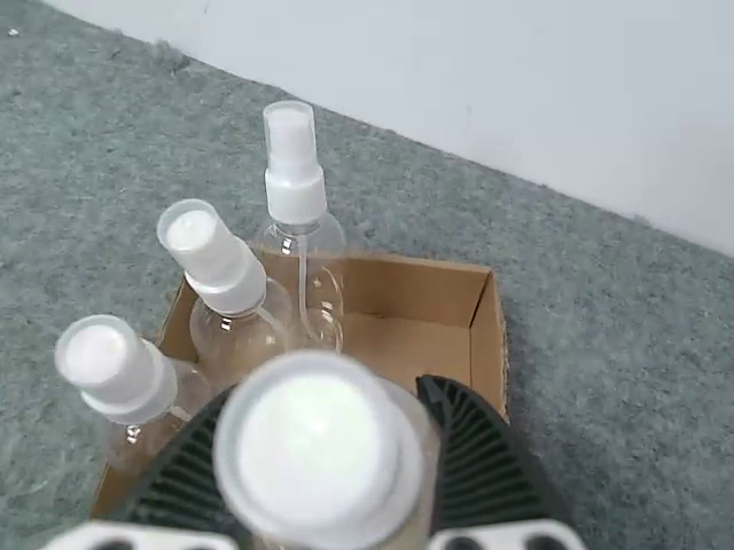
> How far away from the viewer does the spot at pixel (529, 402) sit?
approximately 280 mm
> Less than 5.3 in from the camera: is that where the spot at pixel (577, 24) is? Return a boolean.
false
